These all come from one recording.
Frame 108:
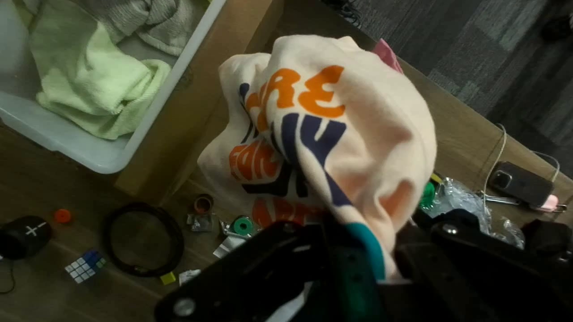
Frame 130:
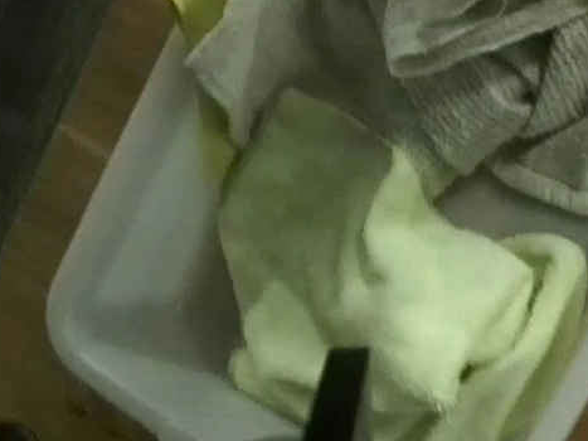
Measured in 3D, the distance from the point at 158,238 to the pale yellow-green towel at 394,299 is 5.8 inches.
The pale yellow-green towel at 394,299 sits 18.6 inches from the camera.
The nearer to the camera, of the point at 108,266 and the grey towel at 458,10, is the grey towel at 458,10.
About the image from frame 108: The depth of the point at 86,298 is 35.9 inches.
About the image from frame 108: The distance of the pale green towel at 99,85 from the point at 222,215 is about 18.9 inches.
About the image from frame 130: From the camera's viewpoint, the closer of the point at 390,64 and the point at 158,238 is the point at 390,64.
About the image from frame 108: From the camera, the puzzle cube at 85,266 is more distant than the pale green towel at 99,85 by 14.3 inches.
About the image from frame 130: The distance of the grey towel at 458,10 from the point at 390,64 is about 1.7 inches.
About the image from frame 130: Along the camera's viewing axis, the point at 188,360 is 21.5 inches out.
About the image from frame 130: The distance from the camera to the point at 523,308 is 18.3 inches.
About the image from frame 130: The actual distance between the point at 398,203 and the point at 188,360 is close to 6.1 inches.
